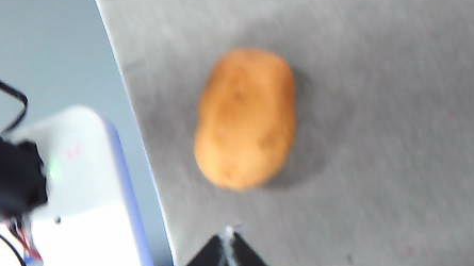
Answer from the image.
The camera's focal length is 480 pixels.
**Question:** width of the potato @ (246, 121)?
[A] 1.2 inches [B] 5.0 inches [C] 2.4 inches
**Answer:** C

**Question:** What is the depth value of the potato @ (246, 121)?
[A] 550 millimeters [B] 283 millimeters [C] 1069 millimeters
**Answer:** B

